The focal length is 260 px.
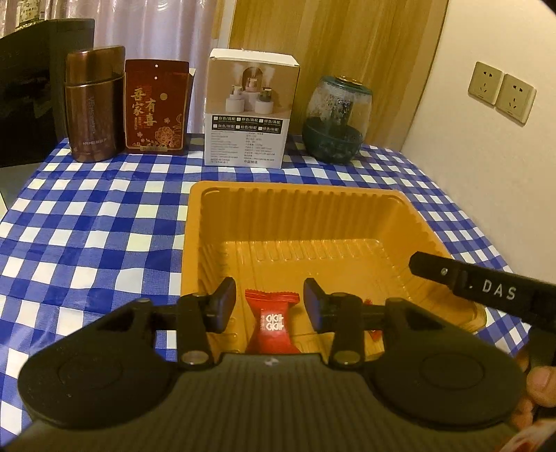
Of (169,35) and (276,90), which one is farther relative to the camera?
(169,35)

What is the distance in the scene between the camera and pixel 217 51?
0.337 metres

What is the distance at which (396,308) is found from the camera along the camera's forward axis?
0.085m

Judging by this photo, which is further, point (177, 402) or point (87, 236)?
point (87, 236)

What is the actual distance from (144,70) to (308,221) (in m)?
0.337

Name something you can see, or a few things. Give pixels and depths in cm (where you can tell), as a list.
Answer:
- red wrapped candy [273, 322]: 20.1 cm
- orange ribbed plastic tray [292, 212]: 30.2 cm
- glass jar [336, 120]
- white product box [251, 108]: 37.1 cm
- brown canister [95, 104]: 31.5 cm
- red gift box [156, 106]: 36.4 cm

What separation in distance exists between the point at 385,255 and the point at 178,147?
37.7cm

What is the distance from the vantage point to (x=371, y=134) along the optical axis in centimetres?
62.1

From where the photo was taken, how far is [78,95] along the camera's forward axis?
290 mm

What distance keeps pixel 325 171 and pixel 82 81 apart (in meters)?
0.460

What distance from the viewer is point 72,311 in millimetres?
181

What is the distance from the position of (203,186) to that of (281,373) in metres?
0.236

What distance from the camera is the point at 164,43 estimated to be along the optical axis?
3.220 feet

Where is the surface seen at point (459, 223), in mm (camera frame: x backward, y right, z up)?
(-437, 392, -6)

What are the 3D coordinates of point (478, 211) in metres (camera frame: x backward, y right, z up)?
(-0.440, 0.461, 0.020)

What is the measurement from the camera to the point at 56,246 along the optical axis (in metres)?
0.228

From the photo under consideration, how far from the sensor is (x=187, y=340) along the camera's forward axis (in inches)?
2.64

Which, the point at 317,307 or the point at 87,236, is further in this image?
the point at 87,236
